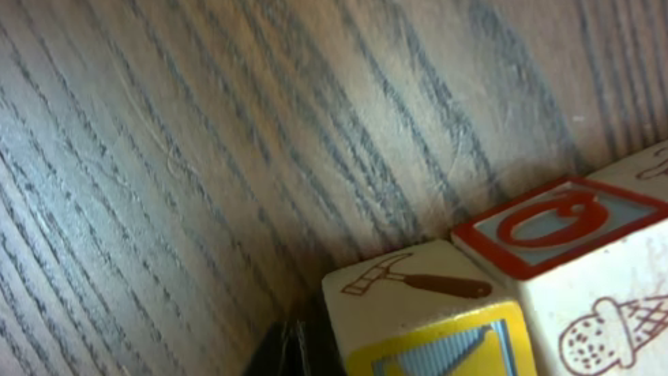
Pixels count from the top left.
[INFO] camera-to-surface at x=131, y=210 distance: 9.2cm
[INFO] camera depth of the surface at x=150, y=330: 9.8cm
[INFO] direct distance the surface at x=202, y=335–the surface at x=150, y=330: 1.2cm
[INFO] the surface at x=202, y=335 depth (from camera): 10.0cm
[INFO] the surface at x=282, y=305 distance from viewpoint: 10.1cm
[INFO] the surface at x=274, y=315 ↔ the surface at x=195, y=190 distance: 3.4cm
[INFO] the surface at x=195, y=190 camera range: 9.3cm
